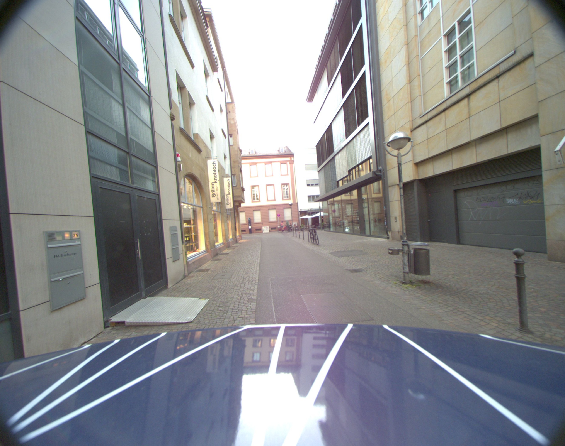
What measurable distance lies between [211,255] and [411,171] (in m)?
10.5

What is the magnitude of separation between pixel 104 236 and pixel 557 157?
32.4 ft

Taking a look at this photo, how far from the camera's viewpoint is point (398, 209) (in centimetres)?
1076

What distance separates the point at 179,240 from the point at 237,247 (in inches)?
334

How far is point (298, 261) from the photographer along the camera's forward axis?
27.8 ft

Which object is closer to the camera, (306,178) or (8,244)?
(8,244)

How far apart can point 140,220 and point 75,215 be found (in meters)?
1.59

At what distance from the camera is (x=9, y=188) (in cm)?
209

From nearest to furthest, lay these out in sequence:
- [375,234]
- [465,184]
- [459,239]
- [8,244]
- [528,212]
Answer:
[8,244] → [528,212] → [465,184] → [459,239] → [375,234]

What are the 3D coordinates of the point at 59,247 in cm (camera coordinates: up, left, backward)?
(-28, 285, -253)

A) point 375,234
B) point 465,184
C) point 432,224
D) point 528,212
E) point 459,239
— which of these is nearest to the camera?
point 528,212

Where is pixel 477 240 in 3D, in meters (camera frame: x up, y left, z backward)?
(-0.58, -7.42, -7.60)

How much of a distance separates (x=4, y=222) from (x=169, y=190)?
3.77 meters

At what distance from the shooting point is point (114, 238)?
347 cm

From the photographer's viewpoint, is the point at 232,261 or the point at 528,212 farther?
the point at 232,261

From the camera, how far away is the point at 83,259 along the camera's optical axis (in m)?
2.83

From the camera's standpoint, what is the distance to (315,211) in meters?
36.1

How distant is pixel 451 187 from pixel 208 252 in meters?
11.1

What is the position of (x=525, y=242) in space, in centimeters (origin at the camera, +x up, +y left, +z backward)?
(-53, -755, -621)

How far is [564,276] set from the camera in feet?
14.8

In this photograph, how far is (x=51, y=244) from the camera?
2.44 metres

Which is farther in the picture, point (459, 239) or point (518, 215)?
point (459, 239)

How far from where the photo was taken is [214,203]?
32.6 ft
